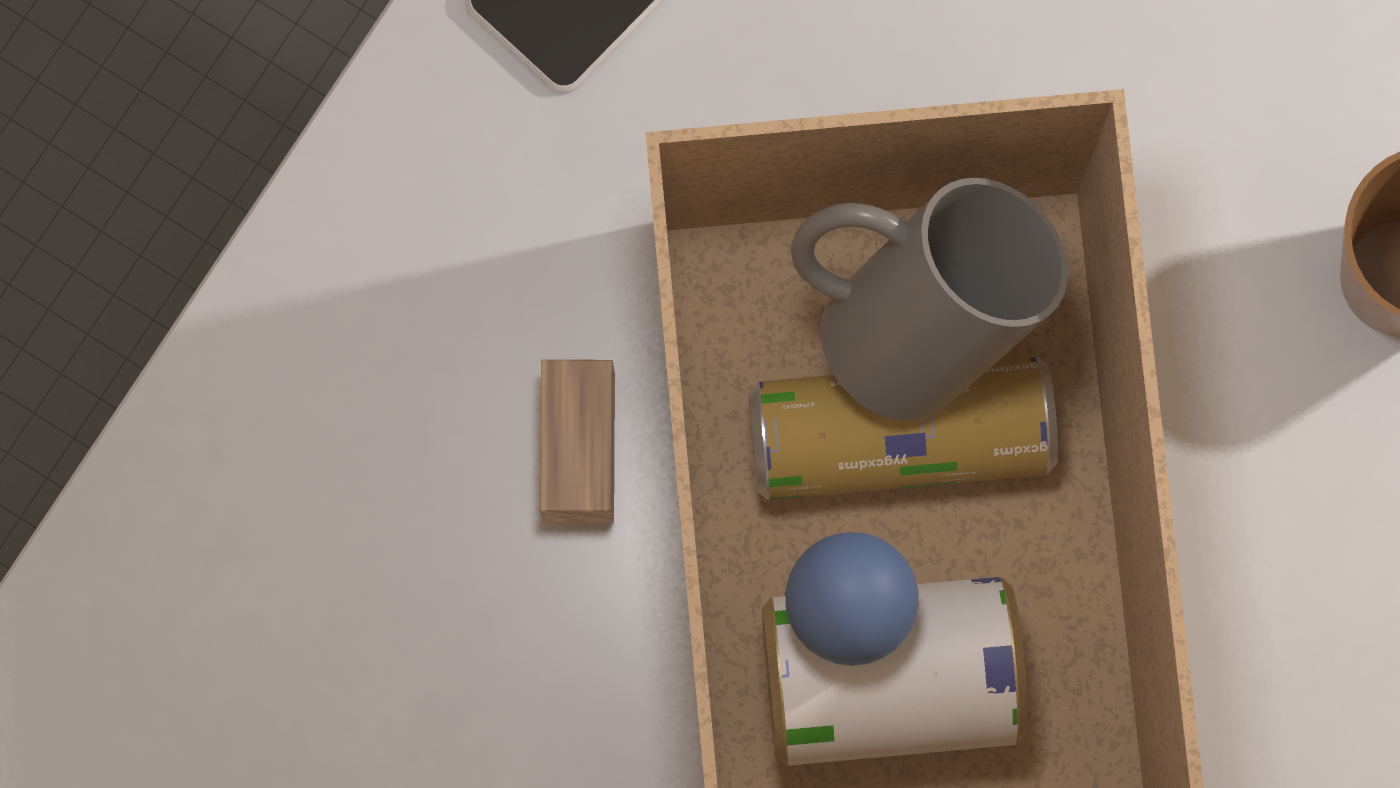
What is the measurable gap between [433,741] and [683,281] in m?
0.238

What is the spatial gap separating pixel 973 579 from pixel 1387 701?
0.201m

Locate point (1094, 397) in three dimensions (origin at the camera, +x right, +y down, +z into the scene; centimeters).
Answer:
(18.0, 0.2, 171.9)

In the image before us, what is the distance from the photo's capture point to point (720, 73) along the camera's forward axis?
1.750 m

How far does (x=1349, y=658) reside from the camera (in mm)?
1700

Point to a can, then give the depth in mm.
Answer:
(906, 689), 1624 mm

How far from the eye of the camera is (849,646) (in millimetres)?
1585

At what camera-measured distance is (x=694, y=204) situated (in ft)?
5.535

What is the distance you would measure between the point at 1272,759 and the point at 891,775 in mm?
171

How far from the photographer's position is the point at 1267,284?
173.0 centimetres

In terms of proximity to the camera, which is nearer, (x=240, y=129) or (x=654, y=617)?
(x=654, y=617)

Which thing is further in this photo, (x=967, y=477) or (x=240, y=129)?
(x=240, y=129)

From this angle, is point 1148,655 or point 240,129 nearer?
point 1148,655

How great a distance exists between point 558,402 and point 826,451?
4.85 inches

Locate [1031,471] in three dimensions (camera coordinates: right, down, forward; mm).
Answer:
(147, 34, 1680)

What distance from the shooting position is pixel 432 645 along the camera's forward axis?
1.705 metres

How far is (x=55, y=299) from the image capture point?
95.65 inches

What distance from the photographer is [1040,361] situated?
5.516 ft
